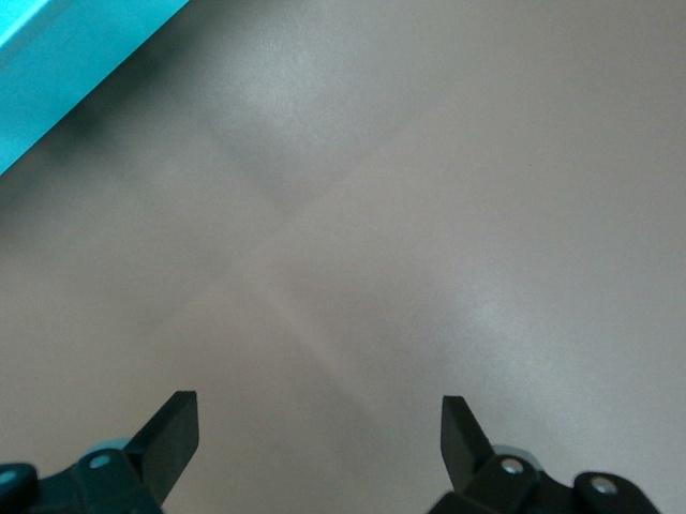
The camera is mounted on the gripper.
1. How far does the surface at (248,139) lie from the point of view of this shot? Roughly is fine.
31 centimeters.
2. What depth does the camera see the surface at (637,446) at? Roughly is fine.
37 centimeters.
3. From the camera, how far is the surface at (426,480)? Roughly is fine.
37 centimeters.
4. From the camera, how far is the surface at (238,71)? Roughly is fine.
30 centimeters.
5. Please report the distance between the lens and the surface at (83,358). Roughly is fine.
34 centimeters.
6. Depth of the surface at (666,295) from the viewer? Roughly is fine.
34 centimeters.
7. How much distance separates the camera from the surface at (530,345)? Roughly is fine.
35 centimeters.
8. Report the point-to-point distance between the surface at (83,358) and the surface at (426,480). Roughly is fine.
31 centimeters.
